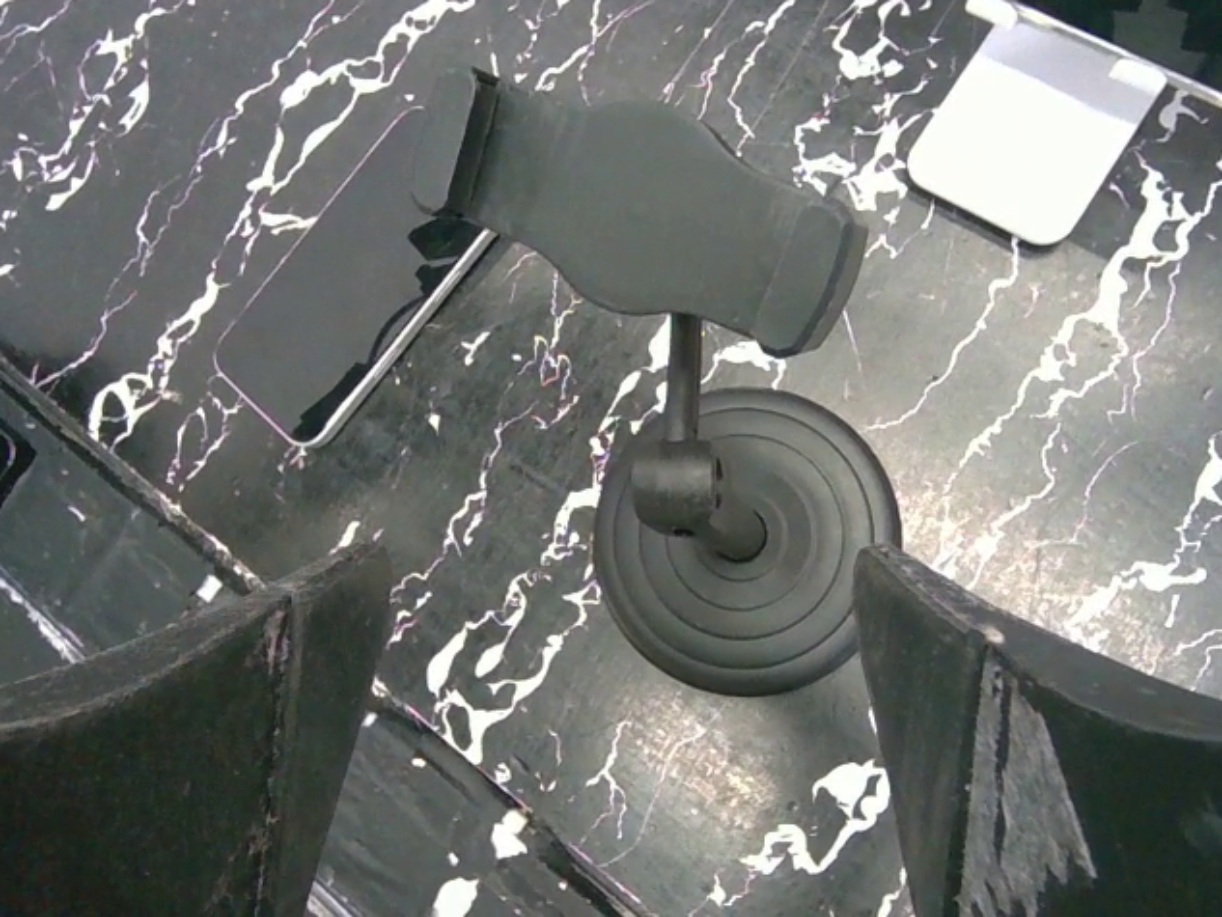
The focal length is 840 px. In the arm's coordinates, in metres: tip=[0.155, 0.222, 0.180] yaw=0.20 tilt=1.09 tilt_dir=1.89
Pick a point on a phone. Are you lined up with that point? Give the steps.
Phone: pixel (373, 269)
Where the gripper would land if lowered straight down: (728, 598)
Error right in the picture: about -0.150 m
Error up in the picture: about 0.142 m
Picture right, in the arm's axes = (cos(yaw), sin(yaw)) = (cos(0.20), sin(0.20)) = (0.980, 0.199)
Picture up, in the arm's axes = (-sin(yaw), cos(yaw)) = (-0.199, 0.980)
Move = error right * picture right + error up * picture up = -0.150 * (0.980, 0.199) + 0.142 * (-0.199, 0.980) = (-0.175, 0.109) m
Goal = tip + move = (0.155, 0.222) + (-0.175, 0.109) = (-0.020, 0.331) m
Length of the move = sqrt((-0.175)^2 + 0.109^2) = 0.206 m
Lined up (within 0.02 m)? 0.206 >= 0.02, so no
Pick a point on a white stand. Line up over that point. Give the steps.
White stand: pixel (1031, 126)
Where the gripper would land if lowered straight down: (728, 598)
Error right in the picture: about 0.118 m
Error up in the picture: about 0.174 m
Picture right, in the arm's axes = (cos(yaw), sin(yaw)) = (cos(0.20), sin(0.20)) = (0.980, 0.199)
Picture up, in the arm's axes = (-sin(yaw), cos(yaw)) = (-0.199, 0.980)
Move = error right * picture right + error up * picture up = 0.118 * (0.980, 0.199) + 0.174 * (-0.199, 0.980) = (0.081, 0.194) m
Goal = tip + move = (0.155, 0.222) + (0.081, 0.194) = (0.236, 0.416) m
Length of the move = sqrt(0.081^2 + 0.194^2) = 0.210 m
Lined up already (within 0.02 m)? 0.210 >= 0.02, so no
